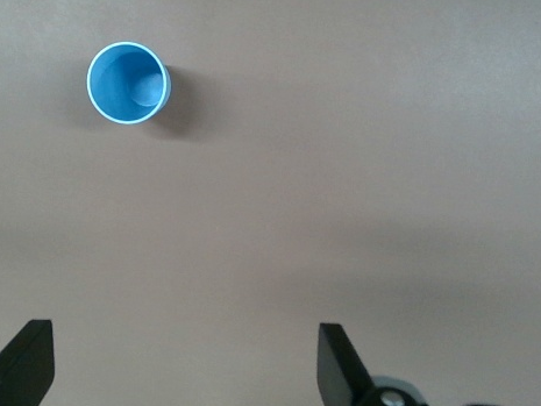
the cup height off gripper centerline, wrist view (inches) = 4.5 up
the cup left-right relation to gripper = left
the cup depth value (inches) = 21.1
